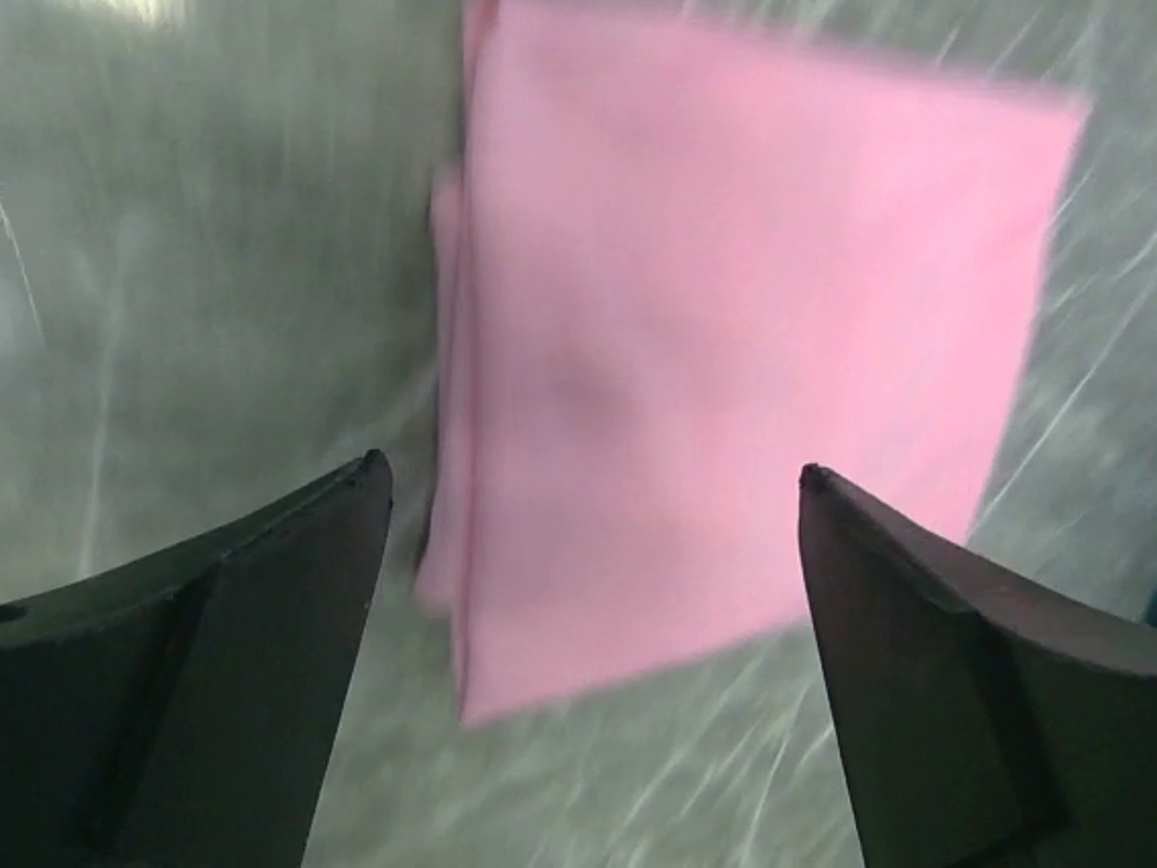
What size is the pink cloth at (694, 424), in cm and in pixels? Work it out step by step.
Real size ≈ 21.4 cm
Edges: (639, 672), (780, 42)
Size in pixels = √((780 - 639)² + (672 - 42)²) = 646 px
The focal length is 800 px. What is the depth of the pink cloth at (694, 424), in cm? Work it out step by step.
Depth = focal length · real size / size in pixels = 800 · 21.4 / 646 = 26.5 cm
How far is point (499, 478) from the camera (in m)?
0.231
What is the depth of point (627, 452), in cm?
24.5
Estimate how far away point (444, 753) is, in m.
0.269
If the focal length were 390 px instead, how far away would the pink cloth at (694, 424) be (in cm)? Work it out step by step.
Depth = focal length · real size / size in pixels = 390 · 21.4 / 646 = 12.9 cm
